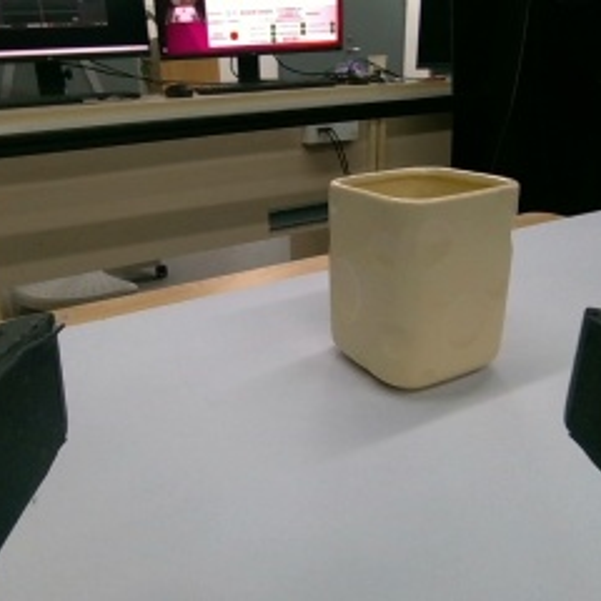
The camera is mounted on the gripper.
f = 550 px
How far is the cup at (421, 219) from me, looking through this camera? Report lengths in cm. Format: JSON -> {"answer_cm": 26.0}
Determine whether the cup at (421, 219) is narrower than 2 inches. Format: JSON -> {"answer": false}
